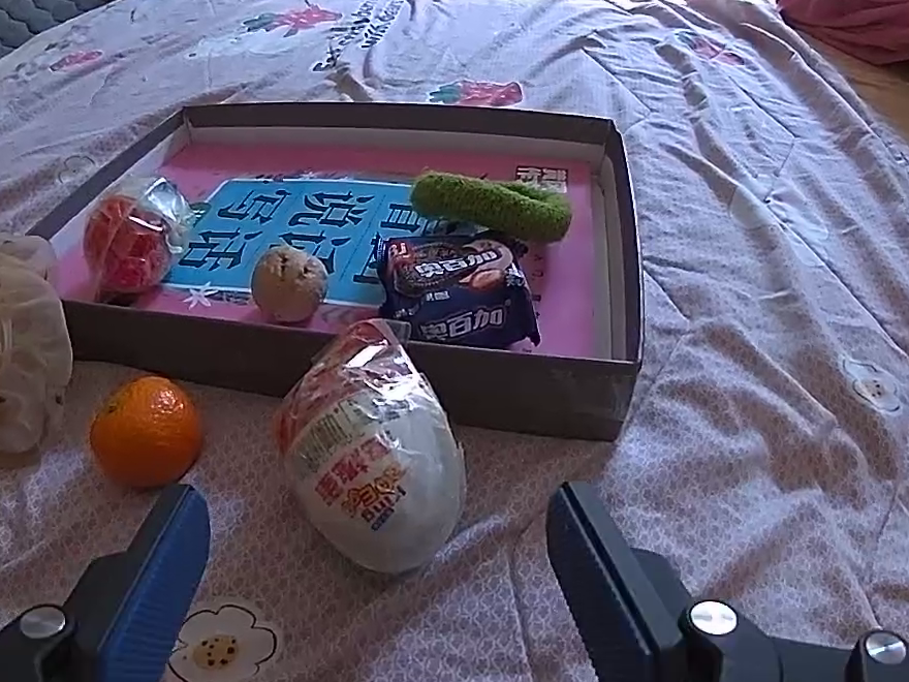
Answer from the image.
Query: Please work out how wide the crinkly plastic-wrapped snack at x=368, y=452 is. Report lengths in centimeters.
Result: 4.8 centimeters
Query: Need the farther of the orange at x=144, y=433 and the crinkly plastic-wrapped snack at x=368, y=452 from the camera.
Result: the orange
